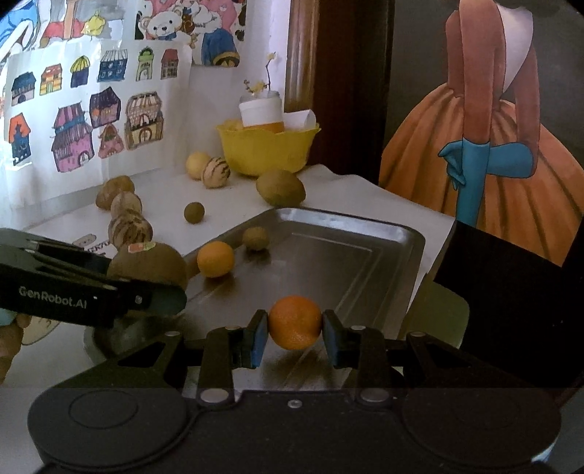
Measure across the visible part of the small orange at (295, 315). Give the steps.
True span ≈ 3.0 cm
Edge pixels: (295, 295), (295, 350)
Span in the image = 350 − 295 = 55 px
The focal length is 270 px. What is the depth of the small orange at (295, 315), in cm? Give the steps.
Distance = focal length × true span / span in the image = 270 × 3.0 / 55 = 14.7 cm
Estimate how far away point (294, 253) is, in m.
0.286
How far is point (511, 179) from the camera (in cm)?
49.1
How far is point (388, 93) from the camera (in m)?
0.612
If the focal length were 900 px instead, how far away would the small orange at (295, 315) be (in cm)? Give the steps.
Distance = focal length × true span / span in the image = 900 × 3.0 / 55 = 49.1 cm
